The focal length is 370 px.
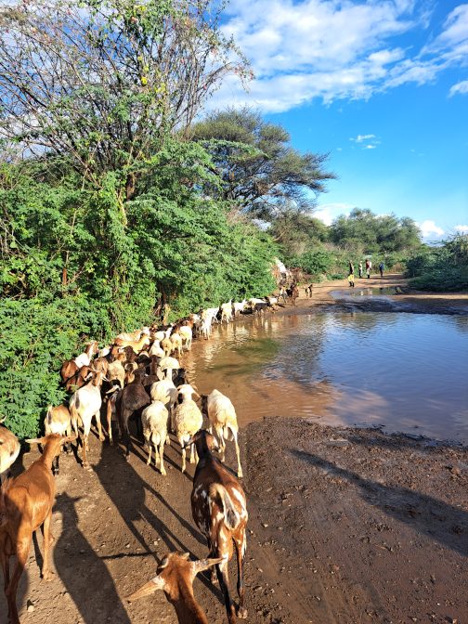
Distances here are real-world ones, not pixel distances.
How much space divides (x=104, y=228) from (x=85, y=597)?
32.6ft

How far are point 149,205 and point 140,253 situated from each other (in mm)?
1695

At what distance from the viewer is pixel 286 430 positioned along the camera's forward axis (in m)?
7.32

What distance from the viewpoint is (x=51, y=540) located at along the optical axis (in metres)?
4.28

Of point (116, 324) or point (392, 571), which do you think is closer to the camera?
point (392, 571)

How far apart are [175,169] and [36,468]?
1110 centimetres

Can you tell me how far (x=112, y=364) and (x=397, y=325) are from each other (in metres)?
13.2

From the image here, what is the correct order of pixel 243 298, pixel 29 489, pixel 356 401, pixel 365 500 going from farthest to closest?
1. pixel 243 298
2. pixel 356 401
3. pixel 365 500
4. pixel 29 489

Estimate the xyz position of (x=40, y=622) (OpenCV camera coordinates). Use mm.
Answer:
(-1794, 2878, 3457)

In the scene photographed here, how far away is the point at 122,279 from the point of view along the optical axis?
42.1 feet

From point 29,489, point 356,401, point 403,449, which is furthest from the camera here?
point 356,401

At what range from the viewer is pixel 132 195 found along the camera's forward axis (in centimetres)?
1405

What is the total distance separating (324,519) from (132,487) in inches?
111

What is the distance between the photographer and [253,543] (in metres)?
4.43

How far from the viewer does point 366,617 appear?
136 inches

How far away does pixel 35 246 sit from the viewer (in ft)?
34.2

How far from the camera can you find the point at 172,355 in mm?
13203

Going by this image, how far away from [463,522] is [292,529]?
83.4 inches

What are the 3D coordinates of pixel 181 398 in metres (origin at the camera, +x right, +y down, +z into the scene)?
(-1.01, 1.67, 7.18)

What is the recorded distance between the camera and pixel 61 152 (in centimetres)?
1353

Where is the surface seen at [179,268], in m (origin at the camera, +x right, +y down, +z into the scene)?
(-2.02, -1.60, 13.84)

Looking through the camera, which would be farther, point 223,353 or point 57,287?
point 223,353

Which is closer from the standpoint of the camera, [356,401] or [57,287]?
[356,401]
